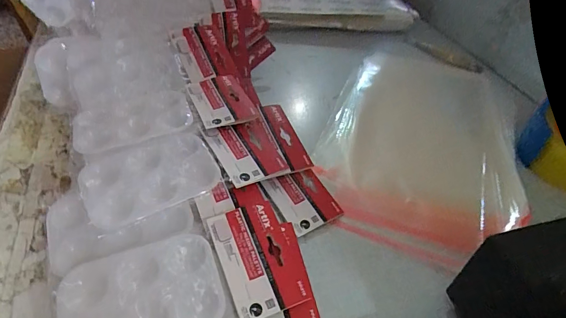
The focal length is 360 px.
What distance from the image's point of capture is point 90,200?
337 millimetres

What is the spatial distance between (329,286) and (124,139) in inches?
10.11

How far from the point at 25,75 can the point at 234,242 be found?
452 mm

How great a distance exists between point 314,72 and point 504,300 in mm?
412

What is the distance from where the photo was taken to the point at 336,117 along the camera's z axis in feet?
1.704

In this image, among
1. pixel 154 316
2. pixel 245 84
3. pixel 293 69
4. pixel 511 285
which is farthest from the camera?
pixel 293 69

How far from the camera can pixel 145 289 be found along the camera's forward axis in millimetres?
299

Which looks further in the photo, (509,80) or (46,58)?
(509,80)

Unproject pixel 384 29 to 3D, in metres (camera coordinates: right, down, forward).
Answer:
(0.184, -0.233, 0.656)

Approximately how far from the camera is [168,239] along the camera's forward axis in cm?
32.6

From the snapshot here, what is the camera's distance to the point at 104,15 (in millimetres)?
527

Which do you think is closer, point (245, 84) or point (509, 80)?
point (245, 84)

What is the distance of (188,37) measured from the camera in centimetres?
49.6

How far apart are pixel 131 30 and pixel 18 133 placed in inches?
7.86

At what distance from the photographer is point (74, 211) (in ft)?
1.104

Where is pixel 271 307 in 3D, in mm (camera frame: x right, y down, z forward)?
(-10, 124, 304)

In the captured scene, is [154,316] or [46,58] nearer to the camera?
[154,316]

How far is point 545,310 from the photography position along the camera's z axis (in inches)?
9.47

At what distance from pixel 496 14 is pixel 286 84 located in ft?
1.198

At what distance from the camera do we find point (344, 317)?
1.042ft

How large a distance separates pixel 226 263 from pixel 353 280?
0.121 metres

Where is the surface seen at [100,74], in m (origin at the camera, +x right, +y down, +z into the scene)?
(-0.231, -0.107, 0.460)

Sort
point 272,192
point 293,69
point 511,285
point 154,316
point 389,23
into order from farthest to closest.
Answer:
1. point 389,23
2. point 293,69
3. point 272,192
4. point 154,316
5. point 511,285
